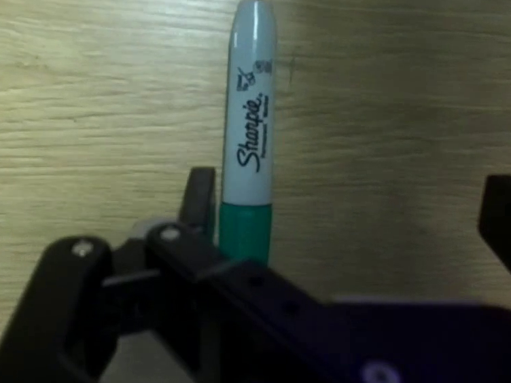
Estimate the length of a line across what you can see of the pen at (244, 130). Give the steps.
Real size ≈ 2.1 cm
Opposite edges: (224, 129), (272, 132)
Size in the image = sqrt((272 - 224)^2 + (132 - 129)^2) = 48 px
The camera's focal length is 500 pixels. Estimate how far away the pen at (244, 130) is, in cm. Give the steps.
Distance from the camera = focal length * real size / size in the image = 500 * 2.1 / 48 = 21.9 cm
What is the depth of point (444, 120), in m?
0.241
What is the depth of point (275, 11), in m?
0.227
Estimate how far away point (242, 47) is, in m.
0.214
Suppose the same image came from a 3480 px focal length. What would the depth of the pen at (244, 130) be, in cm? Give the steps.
Distance from the camera = focal length * real size / size in the image = 3480 * 2.1 / 48 = 152.2 cm
